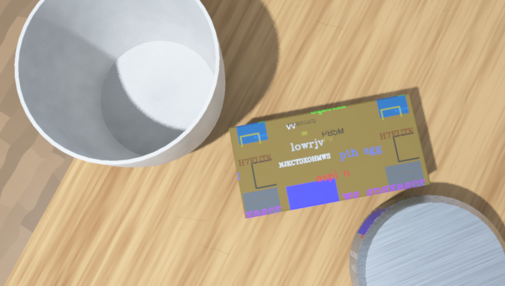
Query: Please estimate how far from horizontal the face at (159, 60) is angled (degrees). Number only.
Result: 0
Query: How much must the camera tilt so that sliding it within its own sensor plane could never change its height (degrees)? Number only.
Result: 7
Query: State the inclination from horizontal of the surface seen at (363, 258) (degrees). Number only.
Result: 44
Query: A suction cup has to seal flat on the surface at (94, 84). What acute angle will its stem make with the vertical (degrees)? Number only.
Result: 77
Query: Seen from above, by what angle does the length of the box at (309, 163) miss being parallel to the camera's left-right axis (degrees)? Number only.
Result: 11
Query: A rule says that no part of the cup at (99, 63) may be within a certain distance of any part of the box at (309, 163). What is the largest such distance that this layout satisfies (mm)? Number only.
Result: 8
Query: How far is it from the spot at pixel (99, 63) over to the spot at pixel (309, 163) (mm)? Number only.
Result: 148
